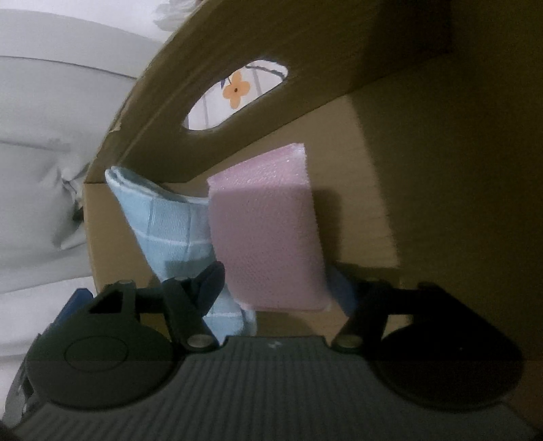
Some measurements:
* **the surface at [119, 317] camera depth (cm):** 6.0
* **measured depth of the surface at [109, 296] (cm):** 7.2
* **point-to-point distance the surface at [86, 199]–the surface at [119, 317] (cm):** 12.8
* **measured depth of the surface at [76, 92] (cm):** 79.3
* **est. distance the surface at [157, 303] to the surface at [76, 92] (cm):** 124.6
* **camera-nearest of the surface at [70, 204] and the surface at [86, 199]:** surface at [86, 199]
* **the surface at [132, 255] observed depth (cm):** 16.2
